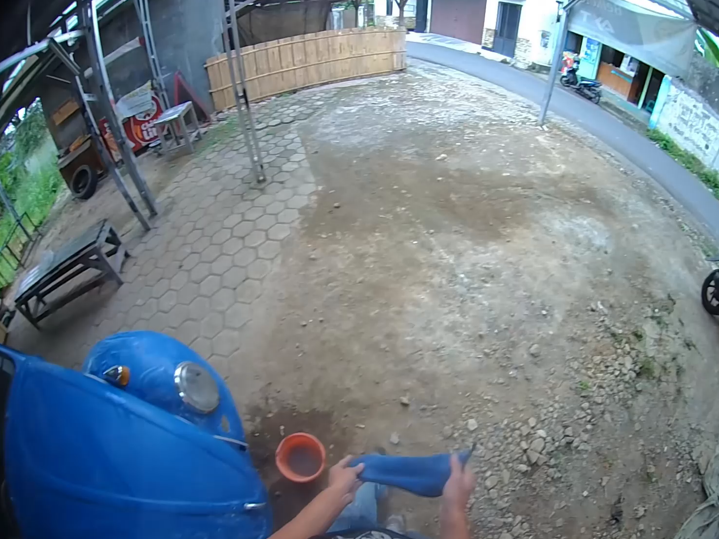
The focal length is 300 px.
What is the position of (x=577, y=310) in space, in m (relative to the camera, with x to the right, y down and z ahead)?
(1.552, 0.275, 1.716)

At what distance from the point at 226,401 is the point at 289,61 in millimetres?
4751

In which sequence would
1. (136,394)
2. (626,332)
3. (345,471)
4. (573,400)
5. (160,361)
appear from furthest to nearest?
(626,332)
(573,400)
(160,361)
(136,394)
(345,471)

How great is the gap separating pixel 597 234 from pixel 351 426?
267.1cm

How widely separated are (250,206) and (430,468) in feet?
8.336

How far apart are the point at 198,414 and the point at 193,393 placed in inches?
3.96

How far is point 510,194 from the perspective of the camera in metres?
2.544

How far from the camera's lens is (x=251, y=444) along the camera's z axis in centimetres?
137.5

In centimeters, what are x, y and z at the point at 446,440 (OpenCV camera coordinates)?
(43.1, 87.8, 130.4)

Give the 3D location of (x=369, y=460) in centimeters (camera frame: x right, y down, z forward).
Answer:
(1.2, 42.3, 56.8)

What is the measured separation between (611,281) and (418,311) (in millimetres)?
1696

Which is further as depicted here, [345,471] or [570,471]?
[570,471]

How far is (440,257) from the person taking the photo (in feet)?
6.710

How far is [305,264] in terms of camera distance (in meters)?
2.139

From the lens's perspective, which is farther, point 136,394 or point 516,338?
point 516,338

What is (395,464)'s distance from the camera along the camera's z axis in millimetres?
521

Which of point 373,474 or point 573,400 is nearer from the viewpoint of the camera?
point 373,474

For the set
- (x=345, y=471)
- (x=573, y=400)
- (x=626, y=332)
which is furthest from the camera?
(x=626, y=332)

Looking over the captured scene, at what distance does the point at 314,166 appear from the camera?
9.504ft

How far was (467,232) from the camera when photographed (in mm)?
2218

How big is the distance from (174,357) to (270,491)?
0.836m

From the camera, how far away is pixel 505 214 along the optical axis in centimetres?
232.7

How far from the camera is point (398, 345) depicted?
67.00 inches
